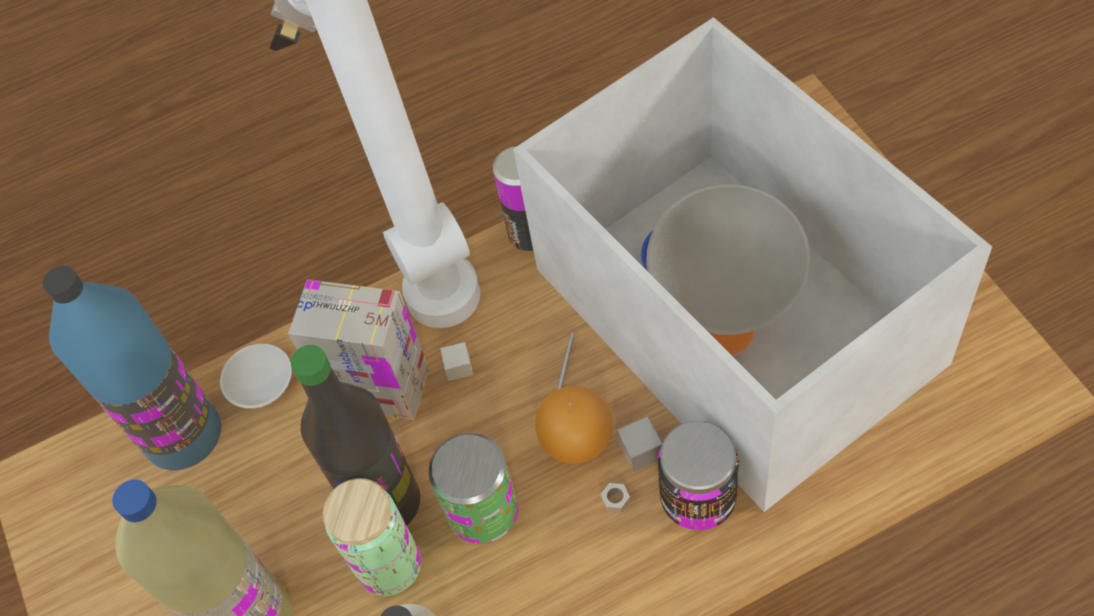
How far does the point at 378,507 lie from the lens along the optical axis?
1148mm

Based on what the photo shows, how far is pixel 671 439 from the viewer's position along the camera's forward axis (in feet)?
3.953

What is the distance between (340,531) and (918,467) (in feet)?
1.888

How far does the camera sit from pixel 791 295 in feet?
4.203

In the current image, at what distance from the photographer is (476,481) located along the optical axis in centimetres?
119.5

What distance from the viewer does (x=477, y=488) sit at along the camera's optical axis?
1191 millimetres

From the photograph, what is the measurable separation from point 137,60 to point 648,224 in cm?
167.8

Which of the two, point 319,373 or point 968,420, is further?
point 968,420

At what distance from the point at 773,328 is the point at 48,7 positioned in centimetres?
212.7

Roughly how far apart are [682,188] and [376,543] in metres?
0.575

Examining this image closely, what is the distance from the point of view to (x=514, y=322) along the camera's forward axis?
1.411 meters

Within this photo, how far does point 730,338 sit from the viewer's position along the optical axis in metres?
1.310

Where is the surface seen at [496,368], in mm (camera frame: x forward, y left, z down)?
(1383, 55, 66)

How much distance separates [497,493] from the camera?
1201 millimetres

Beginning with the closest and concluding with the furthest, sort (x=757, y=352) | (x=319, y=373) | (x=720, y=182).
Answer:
1. (x=319, y=373)
2. (x=757, y=352)
3. (x=720, y=182)

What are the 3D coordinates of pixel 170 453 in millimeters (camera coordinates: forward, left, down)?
(1323, 392, 151)

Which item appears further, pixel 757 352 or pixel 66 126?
pixel 66 126
